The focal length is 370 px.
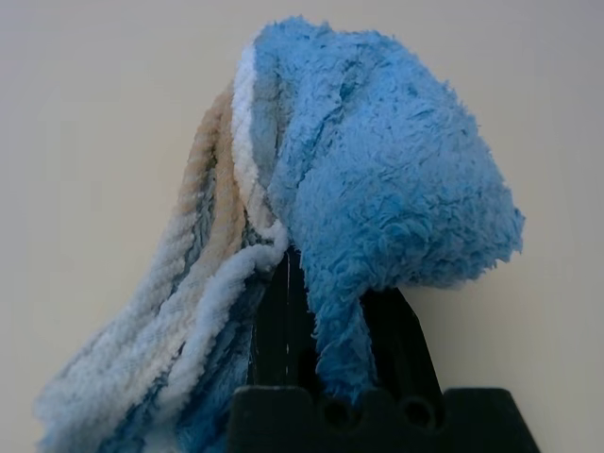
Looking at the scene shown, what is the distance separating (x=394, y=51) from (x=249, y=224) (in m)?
0.059

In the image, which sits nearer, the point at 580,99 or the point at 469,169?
the point at 469,169

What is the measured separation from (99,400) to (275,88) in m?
0.090

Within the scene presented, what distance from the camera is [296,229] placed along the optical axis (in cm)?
9.3

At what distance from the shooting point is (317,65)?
94mm

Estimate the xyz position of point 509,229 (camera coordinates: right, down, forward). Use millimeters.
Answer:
(46, 1, 80)

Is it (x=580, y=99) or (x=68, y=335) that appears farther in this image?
(x=580, y=99)

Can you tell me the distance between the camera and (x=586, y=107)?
0.535 feet

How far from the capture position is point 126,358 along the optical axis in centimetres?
9.1

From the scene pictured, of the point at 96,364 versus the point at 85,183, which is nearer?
the point at 96,364

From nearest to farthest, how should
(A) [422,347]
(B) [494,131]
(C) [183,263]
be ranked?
(A) [422,347], (C) [183,263], (B) [494,131]

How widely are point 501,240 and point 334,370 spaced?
1.79 inches

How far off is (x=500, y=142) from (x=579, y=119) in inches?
1.63

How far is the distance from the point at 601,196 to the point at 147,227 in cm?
17.7

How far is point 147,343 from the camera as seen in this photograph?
93mm

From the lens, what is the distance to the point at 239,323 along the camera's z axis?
102 millimetres

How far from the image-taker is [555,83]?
16.6cm

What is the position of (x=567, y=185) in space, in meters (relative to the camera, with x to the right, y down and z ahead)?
(0.110, -0.017, 0.150)

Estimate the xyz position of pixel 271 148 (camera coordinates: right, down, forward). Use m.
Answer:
(-0.007, -0.021, 0.103)

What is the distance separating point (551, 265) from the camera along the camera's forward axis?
0.454ft

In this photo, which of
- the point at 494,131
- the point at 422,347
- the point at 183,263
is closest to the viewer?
the point at 422,347

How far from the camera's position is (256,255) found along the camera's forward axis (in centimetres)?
10.1

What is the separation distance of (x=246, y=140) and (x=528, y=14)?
16.7cm
